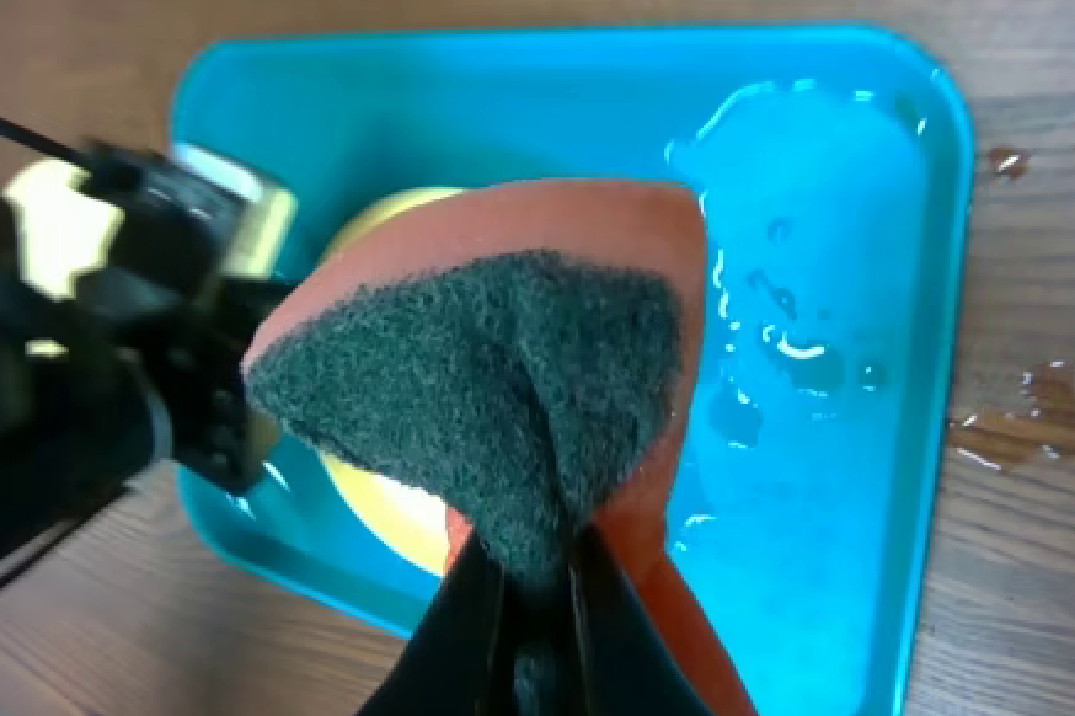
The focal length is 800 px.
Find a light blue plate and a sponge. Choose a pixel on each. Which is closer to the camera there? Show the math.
Light blue plate: at (800, 119), depth ≈ 30.6 cm
Sponge: at (478, 377), depth ≈ 8.8 cm
Depths: 8.8 < 30.6
Closer to the camera: sponge
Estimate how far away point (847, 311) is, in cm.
30.4
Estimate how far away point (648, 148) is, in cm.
33.7
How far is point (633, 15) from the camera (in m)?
0.338
